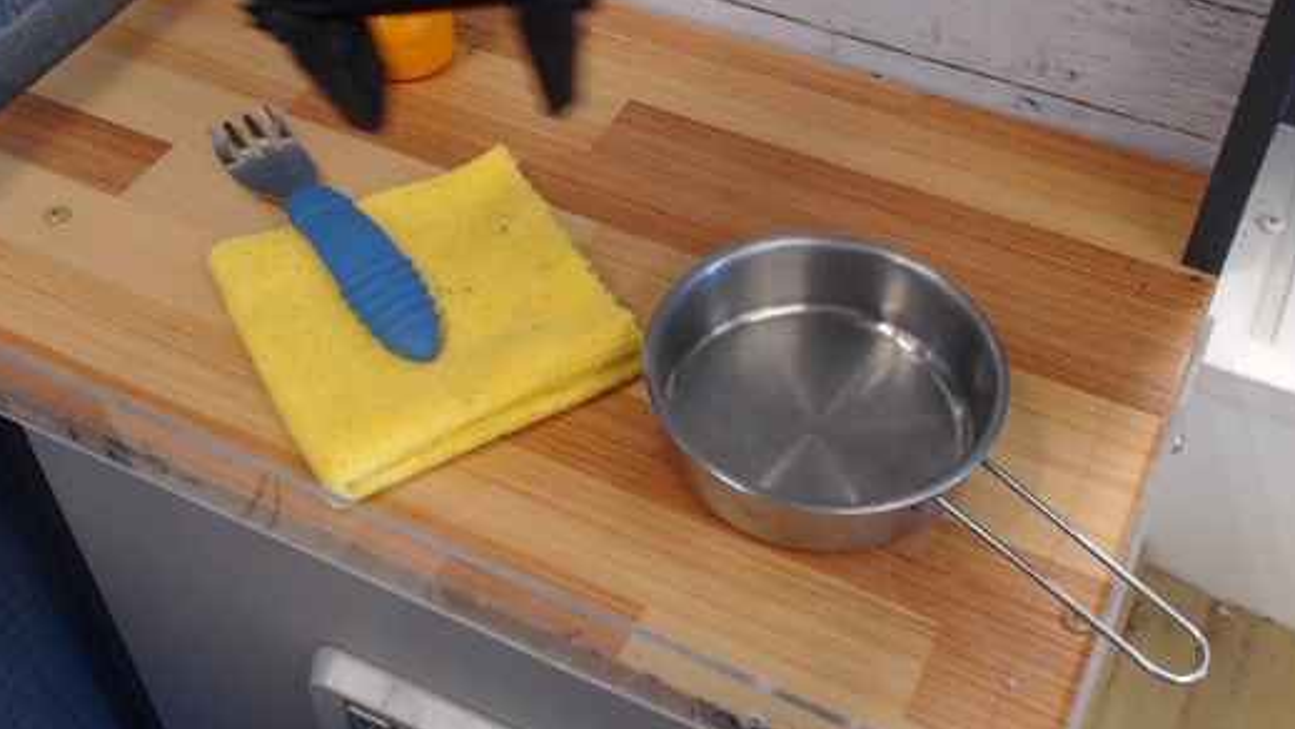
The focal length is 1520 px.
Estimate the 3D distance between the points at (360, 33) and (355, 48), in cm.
0.7
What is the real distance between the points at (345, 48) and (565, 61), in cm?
6.0
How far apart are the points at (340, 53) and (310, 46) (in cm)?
0.8
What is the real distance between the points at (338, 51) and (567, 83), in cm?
6.2
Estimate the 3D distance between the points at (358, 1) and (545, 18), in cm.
5.2
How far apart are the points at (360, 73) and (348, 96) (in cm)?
0.8
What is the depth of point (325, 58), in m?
0.407
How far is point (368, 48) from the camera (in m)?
0.431
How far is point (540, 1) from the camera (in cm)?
38.8
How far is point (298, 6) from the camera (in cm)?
39.4
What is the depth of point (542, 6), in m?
0.390
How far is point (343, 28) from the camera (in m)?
0.411
